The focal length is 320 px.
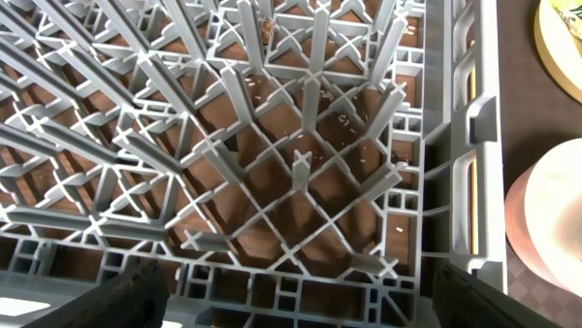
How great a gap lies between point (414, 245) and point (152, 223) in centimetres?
20.8

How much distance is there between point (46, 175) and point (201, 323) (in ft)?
0.636

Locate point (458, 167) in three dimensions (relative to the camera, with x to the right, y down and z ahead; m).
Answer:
(0.111, 0.002, 0.205)

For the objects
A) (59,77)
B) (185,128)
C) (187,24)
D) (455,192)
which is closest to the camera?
(455,192)

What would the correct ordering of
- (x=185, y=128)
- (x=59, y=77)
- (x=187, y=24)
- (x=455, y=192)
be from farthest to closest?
1. (x=59, y=77)
2. (x=185, y=128)
3. (x=187, y=24)
4. (x=455, y=192)

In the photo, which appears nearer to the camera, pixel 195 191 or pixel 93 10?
pixel 195 191

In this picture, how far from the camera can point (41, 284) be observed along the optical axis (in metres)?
0.233

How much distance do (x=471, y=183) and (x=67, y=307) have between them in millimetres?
216

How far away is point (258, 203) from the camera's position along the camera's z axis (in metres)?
0.262

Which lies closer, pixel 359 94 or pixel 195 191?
pixel 195 191

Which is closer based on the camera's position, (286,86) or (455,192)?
(455,192)

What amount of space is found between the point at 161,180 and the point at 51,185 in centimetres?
9.6

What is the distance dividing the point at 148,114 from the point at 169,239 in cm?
10.9

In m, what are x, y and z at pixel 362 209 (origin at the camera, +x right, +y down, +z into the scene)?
(0.059, 0.037, 0.259)

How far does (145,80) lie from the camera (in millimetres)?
291

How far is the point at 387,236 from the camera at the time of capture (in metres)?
0.253

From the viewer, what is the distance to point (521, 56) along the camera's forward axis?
296 mm

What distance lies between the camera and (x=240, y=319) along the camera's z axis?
235 millimetres

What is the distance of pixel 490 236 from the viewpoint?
0.160 m

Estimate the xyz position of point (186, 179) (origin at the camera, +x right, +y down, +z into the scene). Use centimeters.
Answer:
(-8.8, 1.3, 26.8)

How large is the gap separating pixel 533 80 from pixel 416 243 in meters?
0.198

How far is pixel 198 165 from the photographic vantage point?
272mm

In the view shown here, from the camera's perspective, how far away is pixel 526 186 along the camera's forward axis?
0.207 m
